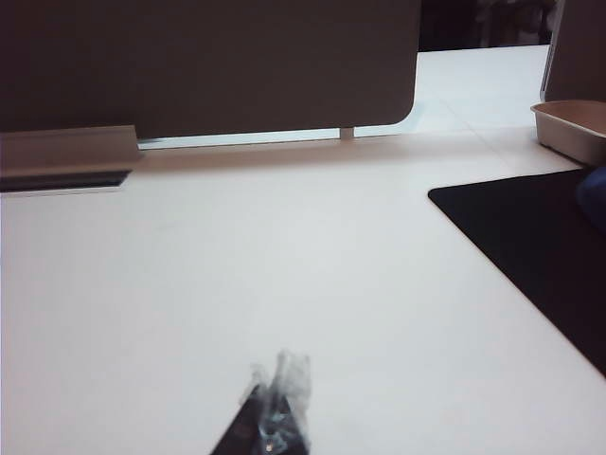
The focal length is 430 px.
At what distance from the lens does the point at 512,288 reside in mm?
356

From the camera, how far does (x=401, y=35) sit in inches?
24.03

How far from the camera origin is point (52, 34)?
596 millimetres

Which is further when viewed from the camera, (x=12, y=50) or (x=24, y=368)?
(x=12, y=50)

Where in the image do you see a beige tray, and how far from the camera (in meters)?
[574,128], 0.539 meters

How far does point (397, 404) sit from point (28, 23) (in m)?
0.666

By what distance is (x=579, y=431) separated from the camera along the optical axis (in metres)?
0.244

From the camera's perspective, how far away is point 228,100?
65.2cm

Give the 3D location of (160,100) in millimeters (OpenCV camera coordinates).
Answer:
(-222, -189, 649)

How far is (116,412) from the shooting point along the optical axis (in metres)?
0.272

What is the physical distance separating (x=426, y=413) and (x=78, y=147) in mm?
614

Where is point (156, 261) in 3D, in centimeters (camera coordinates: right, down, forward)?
(-14.8, 3.4, 42.1)

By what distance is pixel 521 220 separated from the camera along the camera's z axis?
444 mm

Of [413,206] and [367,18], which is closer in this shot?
[413,206]

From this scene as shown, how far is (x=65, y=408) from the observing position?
27.7cm

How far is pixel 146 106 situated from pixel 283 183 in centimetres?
26.3

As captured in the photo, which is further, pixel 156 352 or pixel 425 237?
pixel 425 237

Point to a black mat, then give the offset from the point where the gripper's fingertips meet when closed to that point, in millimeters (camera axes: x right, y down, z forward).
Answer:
(529, 247), offset (214, -17, 305)

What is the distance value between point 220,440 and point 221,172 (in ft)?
1.360
